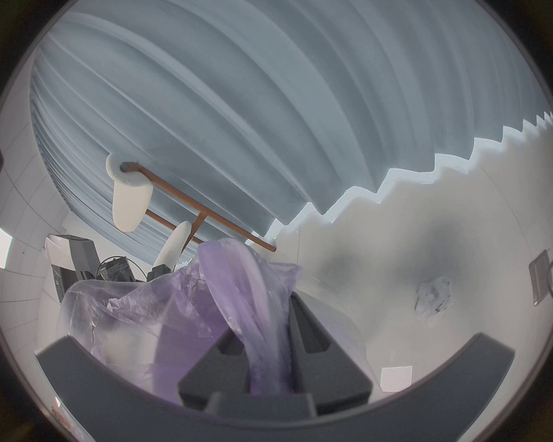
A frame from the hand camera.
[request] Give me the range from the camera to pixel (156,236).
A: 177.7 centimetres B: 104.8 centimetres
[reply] B
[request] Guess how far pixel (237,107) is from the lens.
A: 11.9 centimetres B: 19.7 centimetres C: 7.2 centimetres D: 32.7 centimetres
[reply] D
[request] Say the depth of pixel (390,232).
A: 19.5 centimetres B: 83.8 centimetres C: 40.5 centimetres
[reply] C
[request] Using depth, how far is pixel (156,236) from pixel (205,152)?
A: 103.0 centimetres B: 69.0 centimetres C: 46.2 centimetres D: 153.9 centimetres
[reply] A
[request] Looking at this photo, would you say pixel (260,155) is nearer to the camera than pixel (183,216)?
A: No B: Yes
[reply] B
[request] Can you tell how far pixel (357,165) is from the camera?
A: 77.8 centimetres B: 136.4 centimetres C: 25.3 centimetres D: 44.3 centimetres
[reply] D
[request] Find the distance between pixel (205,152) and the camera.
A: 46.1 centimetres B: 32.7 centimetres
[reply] A
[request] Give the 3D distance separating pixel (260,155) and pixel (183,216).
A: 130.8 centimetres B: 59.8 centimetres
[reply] B
